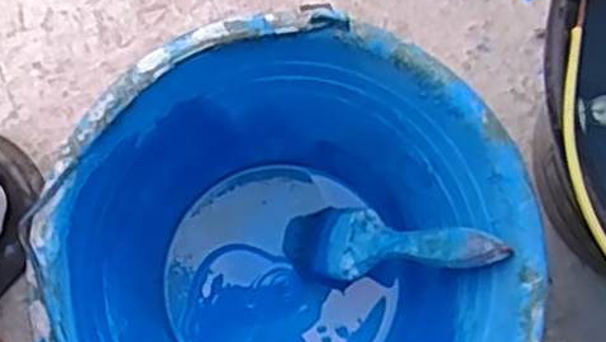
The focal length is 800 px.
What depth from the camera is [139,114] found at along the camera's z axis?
1.368 feet

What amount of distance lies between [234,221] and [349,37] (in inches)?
7.10

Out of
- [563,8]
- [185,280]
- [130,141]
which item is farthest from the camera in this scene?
[185,280]

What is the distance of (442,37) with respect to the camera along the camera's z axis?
590 mm

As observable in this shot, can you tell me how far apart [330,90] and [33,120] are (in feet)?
0.779

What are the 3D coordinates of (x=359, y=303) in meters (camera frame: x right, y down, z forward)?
(0.038, 0.088, 0.534)

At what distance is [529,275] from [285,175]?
0.202 metres

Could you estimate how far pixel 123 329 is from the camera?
0.450m

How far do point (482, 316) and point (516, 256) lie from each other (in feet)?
0.138

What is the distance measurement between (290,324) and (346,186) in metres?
0.101

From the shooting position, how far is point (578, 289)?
0.556 meters

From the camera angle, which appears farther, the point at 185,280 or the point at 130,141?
the point at 185,280

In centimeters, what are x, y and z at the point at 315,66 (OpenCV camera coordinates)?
(0.7, -5.8, 44.1)

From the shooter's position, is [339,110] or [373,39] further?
[339,110]

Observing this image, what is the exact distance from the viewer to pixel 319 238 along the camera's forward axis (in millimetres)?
514

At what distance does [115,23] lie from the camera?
0.588 m

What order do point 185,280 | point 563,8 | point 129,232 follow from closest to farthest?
1. point 563,8
2. point 129,232
3. point 185,280

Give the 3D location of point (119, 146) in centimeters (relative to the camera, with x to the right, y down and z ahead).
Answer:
(-9.6, -1.3, 41.9)

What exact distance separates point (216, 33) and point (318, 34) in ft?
0.174

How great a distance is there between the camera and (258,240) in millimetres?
546

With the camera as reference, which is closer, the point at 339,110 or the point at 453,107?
the point at 453,107

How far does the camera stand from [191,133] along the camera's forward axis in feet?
1.541

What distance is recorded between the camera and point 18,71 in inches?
22.79
